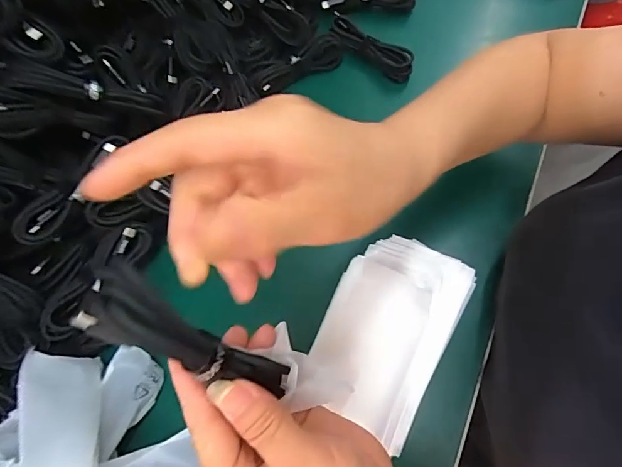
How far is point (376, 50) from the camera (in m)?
0.440
